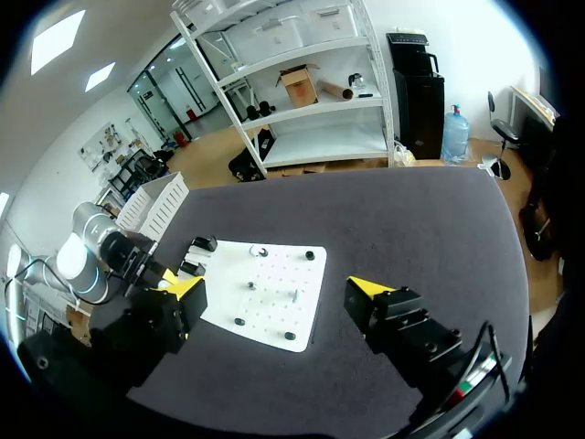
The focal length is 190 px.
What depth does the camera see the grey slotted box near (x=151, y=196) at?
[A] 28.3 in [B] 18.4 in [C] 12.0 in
[A] 28.3 in
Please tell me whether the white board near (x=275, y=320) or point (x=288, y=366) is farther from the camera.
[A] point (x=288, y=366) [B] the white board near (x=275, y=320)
[B] the white board near (x=275, y=320)
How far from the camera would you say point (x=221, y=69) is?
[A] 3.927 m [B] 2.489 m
[B] 2.489 m
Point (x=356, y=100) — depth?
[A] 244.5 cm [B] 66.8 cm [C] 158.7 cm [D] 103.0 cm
[D] 103.0 cm
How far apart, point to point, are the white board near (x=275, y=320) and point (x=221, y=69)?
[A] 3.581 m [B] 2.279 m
[A] 3.581 m
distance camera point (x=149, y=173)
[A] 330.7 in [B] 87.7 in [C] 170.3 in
[B] 87.7 in
